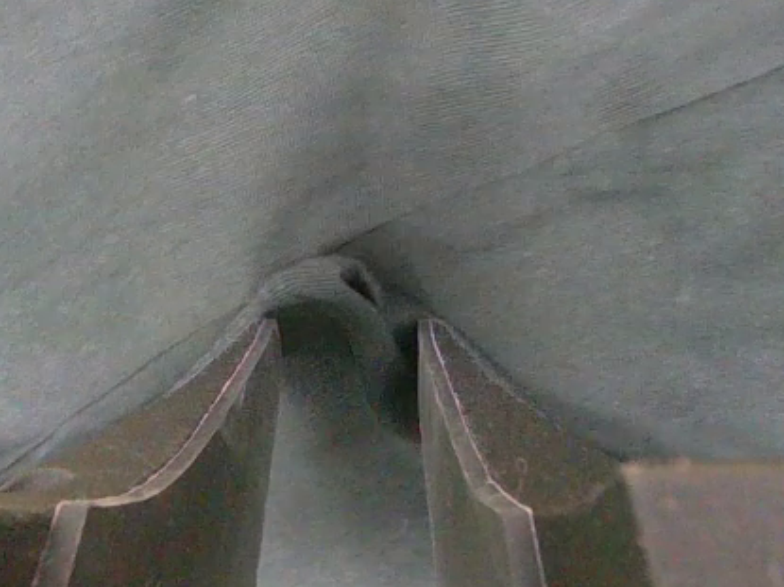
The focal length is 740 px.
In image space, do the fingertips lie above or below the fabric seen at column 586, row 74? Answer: below
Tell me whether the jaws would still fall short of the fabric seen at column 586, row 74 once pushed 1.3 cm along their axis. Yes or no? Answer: yes
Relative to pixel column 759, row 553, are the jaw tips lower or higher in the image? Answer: higher
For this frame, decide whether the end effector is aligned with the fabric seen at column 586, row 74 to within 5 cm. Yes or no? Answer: no
